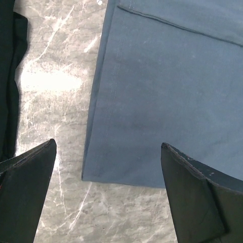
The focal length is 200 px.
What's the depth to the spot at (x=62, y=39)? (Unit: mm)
250 millimetres
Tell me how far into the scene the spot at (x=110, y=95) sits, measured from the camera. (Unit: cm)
26.8 centimetres
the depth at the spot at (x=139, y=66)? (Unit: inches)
10.7 inches
